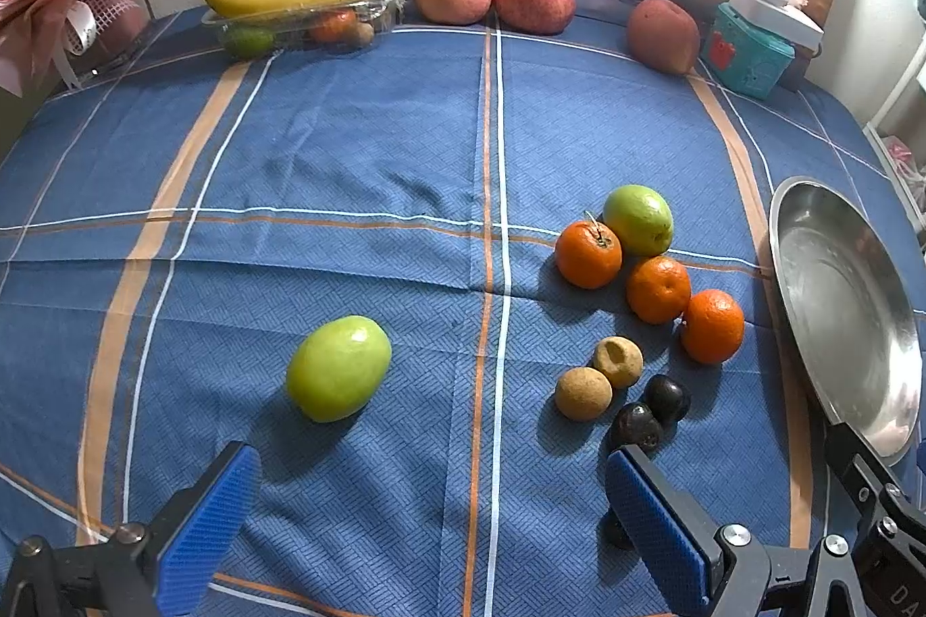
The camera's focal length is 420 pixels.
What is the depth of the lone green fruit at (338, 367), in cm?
18.1
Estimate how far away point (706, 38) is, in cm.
30.6
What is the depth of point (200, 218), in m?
0.235
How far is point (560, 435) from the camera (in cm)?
18.5
